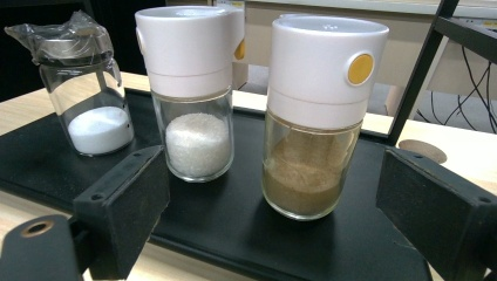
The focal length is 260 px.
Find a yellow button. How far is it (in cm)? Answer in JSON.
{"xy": [361, 66], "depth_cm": 12.0}
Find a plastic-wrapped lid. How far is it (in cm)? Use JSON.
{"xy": [73, 43], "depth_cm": 19.1}
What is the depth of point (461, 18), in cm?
112.3
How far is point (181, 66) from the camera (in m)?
0.155
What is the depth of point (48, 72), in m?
0.200
